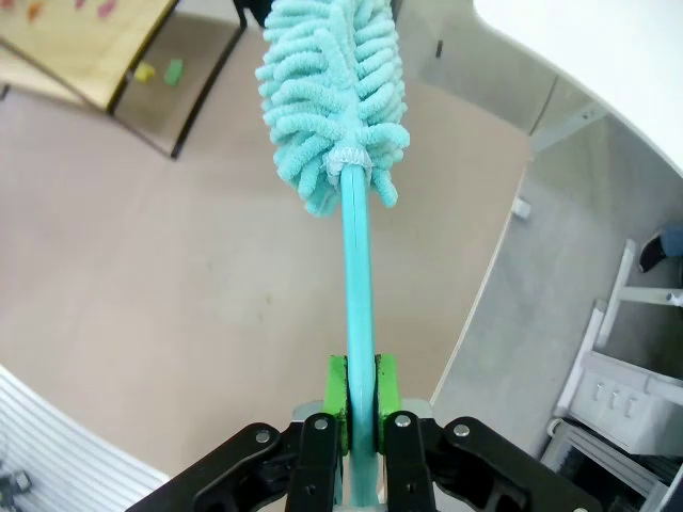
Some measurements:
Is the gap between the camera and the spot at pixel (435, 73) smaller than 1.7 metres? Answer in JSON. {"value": true}
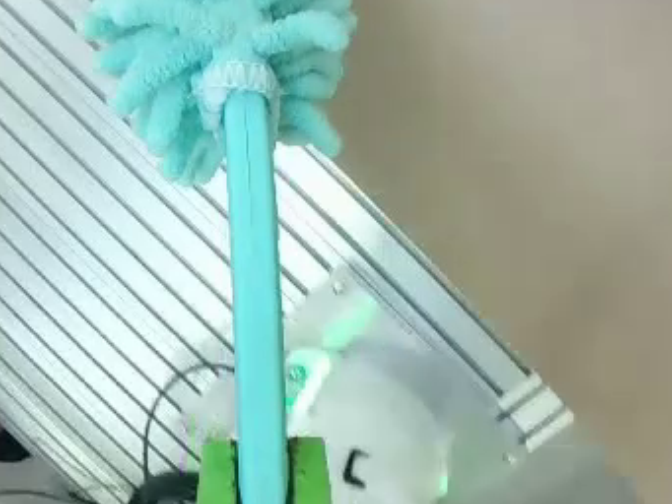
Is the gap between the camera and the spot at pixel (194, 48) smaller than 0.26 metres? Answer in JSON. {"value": true}
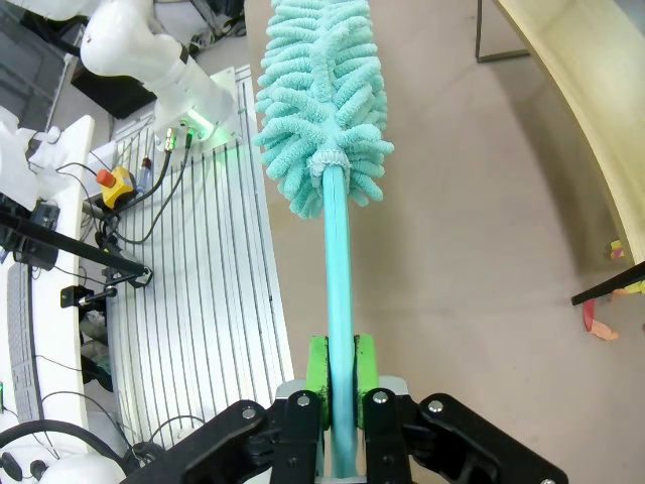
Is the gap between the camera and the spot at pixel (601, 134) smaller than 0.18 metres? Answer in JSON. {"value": false}
